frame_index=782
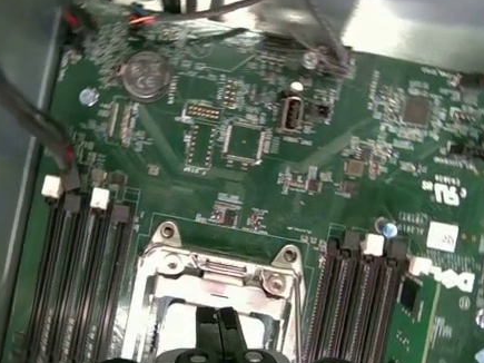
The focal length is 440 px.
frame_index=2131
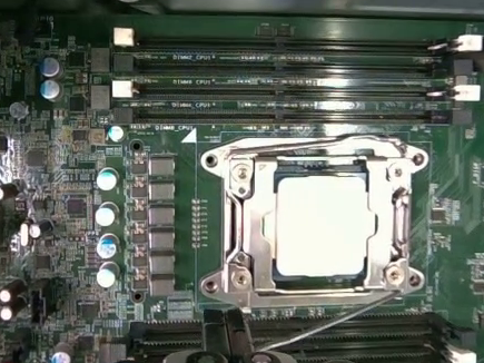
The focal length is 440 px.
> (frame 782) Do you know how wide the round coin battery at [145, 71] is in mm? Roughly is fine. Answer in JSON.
{"answer_mm": 22}
